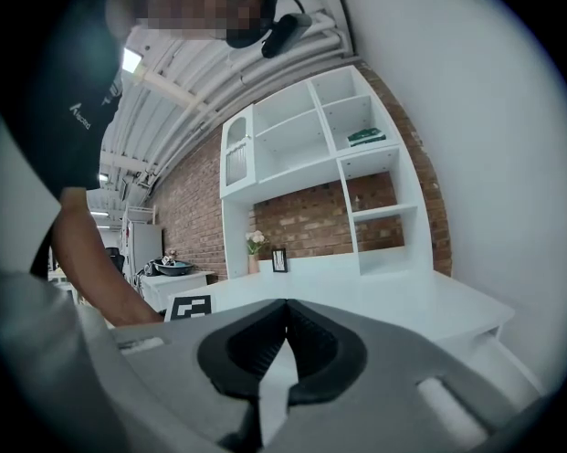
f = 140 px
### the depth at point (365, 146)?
Point (365, 146) has a depth from the camera of 48.8 cm.

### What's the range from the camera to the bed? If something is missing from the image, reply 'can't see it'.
can't see it

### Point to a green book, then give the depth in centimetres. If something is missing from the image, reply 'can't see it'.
(368, 137), 49.3 cm

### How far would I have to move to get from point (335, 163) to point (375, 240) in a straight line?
Going straight from point (335, 163) to point (375, 240) covers 50.4 cm.

